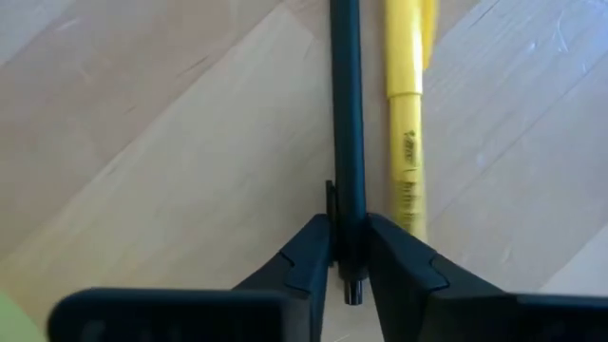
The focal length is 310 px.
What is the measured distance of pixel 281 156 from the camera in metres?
0.09

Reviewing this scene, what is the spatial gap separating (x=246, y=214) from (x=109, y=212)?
42 mm

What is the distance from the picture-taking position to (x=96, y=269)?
95mm

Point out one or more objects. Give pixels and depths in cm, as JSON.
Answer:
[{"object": "yellow pen", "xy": [407, 142], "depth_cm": 9.4}, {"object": "black pen", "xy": [347, 113], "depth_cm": 9.5}]

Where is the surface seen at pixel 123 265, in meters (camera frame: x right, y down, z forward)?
(-0.057, 0.028, 0.095)

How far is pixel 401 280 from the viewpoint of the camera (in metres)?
0.07

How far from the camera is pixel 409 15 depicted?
91 millimetres

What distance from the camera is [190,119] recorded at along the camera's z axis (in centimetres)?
9.3

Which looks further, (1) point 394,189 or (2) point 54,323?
(1) point 394,189

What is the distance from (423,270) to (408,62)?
0.06m

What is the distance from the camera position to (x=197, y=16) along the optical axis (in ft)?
0.30

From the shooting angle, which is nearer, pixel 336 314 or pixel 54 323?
pixel 54 323

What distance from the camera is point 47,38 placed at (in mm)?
91

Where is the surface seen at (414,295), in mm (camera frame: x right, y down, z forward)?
(21, 24, 61)

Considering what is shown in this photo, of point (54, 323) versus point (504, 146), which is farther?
point (504, 146)

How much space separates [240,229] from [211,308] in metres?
0.06

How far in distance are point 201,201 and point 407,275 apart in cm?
6.2

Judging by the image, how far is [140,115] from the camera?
0.09 meters
